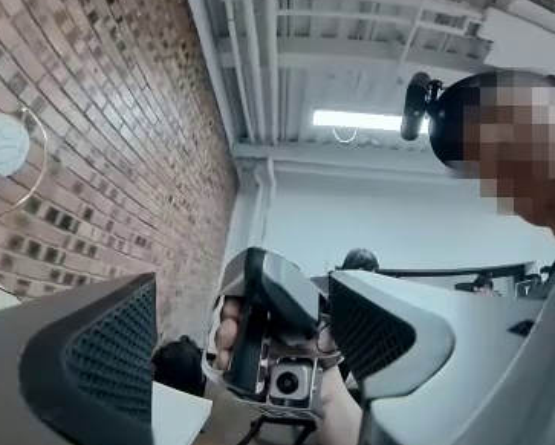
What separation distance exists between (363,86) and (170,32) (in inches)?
80.07

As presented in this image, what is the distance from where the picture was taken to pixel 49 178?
1.592 ft

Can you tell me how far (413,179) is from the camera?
2973mm

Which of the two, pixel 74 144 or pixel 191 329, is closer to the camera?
pixel 74 144

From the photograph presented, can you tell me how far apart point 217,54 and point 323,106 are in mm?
1403

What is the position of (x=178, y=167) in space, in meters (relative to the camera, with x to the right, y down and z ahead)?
(-0.625, -0.329, 1.340)

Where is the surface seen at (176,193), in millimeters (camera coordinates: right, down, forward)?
(-644, -167, 1393)

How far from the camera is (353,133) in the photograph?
2825mm

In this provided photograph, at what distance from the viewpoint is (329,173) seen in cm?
292.1

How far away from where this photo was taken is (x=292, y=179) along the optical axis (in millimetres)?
3206

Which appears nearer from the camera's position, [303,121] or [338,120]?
[338,120]

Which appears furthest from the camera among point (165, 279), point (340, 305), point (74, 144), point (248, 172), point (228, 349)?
point (248, 172)

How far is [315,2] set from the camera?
1.302 metres

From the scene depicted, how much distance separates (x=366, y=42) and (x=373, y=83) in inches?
20.72

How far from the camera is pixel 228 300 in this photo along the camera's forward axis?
0.584ft

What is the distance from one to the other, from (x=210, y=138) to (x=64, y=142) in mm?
1420

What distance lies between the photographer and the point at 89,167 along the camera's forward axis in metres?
0.636

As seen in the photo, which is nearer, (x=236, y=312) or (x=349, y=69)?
(x=236, y=312)

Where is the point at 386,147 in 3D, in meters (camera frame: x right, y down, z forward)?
(1.526, -0.960, 2.988)

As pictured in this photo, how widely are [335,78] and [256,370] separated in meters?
2.559

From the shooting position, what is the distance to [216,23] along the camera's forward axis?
1521 millimetres

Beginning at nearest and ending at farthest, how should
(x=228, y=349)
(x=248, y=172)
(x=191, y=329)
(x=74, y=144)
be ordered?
(x=228, y=349), (x=74, y=144), (x=191, y=329), (x=248, y=172)

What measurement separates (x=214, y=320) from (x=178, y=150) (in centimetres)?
134.7
